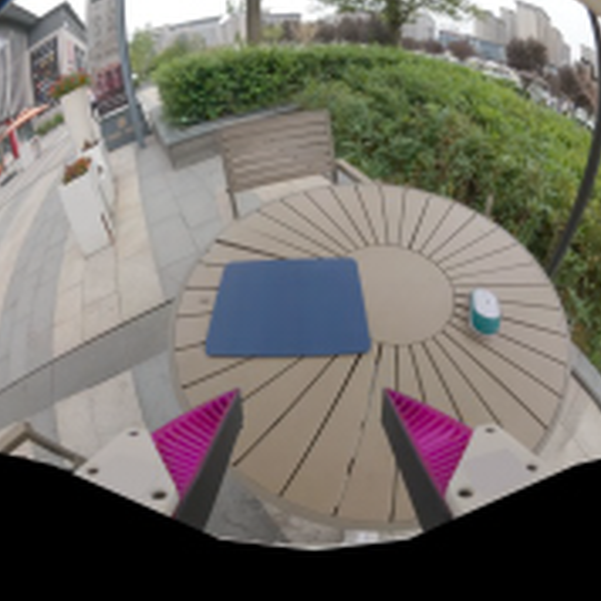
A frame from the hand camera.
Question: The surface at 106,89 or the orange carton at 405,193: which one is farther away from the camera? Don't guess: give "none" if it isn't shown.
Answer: none

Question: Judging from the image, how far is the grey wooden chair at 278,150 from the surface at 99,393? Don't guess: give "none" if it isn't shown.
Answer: 55.3 inches

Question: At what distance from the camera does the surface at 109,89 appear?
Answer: 115.2 inches

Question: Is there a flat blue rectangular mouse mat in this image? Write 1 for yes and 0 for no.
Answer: 1

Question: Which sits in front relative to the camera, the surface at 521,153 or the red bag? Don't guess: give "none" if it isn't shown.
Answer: none

